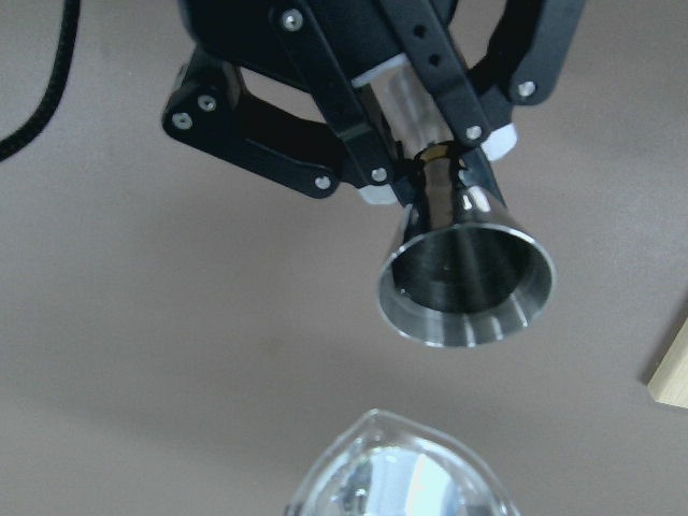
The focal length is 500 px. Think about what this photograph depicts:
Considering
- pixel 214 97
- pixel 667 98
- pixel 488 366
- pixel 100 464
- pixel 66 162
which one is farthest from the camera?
pixel 100 464

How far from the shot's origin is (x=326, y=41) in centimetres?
12.3

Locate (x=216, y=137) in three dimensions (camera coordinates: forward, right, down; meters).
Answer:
(0.148, -0.038, -0.035)

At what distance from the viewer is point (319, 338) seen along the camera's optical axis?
40.2cm

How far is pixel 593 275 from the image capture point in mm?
346

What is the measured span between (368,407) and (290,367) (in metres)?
0.076

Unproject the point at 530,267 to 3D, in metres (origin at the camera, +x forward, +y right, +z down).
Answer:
(0.149, 0.056, 0.003)

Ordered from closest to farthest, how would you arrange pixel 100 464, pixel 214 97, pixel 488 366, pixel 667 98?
pixel 214 97
pixel 667 98
pixel 488 366
pixel 100 464

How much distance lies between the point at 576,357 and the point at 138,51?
1.235ft

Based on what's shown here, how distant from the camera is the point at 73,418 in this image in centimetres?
48.6

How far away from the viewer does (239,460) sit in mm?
483

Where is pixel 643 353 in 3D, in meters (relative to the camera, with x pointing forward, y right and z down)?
(0.369, 0.222, 0.072)

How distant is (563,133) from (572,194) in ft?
0.133

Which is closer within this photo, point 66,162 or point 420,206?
point 420,206

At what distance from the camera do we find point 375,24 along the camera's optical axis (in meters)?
0.123

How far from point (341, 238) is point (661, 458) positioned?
32.9cm

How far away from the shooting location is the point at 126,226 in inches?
14.81

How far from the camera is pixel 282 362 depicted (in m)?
0.419

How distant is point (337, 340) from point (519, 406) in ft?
0.525

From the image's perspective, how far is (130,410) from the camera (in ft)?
1.540

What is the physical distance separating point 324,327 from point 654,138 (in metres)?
0.259

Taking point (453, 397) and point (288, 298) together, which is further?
point (453, 397)

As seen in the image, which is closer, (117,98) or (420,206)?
(420,206)
